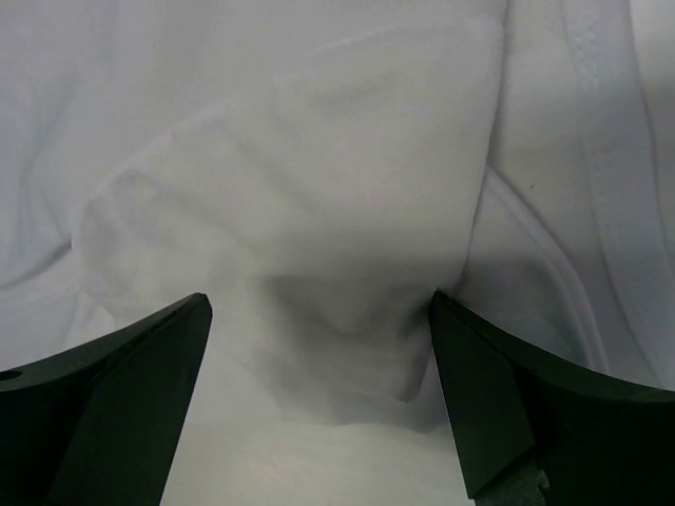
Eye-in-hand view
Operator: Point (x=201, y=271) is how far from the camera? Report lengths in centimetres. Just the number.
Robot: 19.3
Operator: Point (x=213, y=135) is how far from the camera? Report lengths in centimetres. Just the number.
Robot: 16.2
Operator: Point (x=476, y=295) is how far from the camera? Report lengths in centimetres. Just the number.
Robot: 14.0
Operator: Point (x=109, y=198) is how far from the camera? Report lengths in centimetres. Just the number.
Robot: 20.3
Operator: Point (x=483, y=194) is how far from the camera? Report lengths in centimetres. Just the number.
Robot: 12.8
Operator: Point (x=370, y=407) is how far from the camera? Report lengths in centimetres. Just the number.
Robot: 17.8
